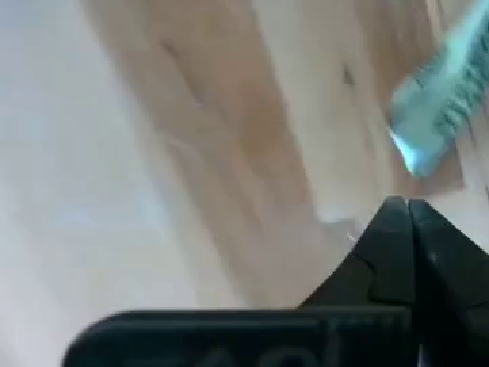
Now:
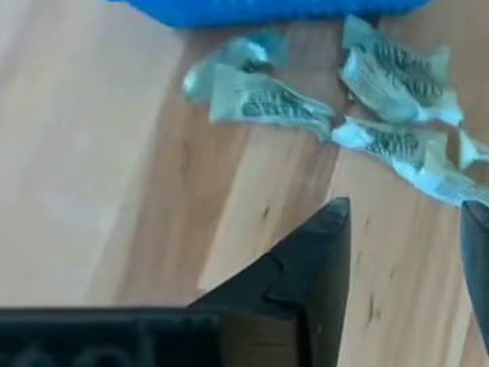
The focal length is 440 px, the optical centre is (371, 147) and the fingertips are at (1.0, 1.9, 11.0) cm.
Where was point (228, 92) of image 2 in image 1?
out of view
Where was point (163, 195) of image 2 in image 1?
[194, 140]
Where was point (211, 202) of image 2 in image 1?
[263, 111]
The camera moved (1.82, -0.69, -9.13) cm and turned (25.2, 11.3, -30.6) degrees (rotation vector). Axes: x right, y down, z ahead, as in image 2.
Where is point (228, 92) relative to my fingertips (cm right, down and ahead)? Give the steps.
In image 1: out of view, so can't triangulate
Depth by eye ≈ 19.7 cm
Right of the camera = (x − centre x) × depth ÷ focal length = (228 − 371) × 19.7 ÷ 440 = -6.4 cm
Down from the camera = (y − centre y) × depth ÷ focal length = (92 − 147) × 19.7 ÷ 440 = -2.5 cm
From the fingertips = (right, down, depth) − fingertips = (-6.4, -2.5, 19.7) − (1.0, 1.9, 11.0) = (-7.4, -4.4, 8.7) cm
Between the fingers? no
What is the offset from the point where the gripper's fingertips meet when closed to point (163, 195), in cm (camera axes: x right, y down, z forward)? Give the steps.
In image 1: (194, 140)
Lens distortion: small
Without the rotation = (194, 140) rotated by (-25.2, -11.3, 30.6) degrees = (54, 211)
Disparity in x = 54 − 163 = -109 px
Pixels from centre = 54 − 371 = -317 px
Depth = (focal length × move right − pixels from centre × move ahead) ÷ disparity = (440 × 1.82 − (-317) × (-9.13)) ÷ (-109) = (800.8 − 2894.21) ÷ (-109) = -2093.41 ÷ (-109) = 19.2 cm
Right of the camera = (x − centre x) × depth ÷ focal length = (163 − 371) × 19.2 ÷ 440 = -9.1 cm
Down from the camera = (y − centre y) × depth ÷ focal length = (195 − 147) × 19.2 ÷ 440 = 2.1 cm
From the fingertips = (right, down, depth) − fingertips = (-9.1, 2.1, 19.2) − (1.0, 1.9, 11.0) = (-10.1, 0.2, 8.2) cm
Between the fingers? no
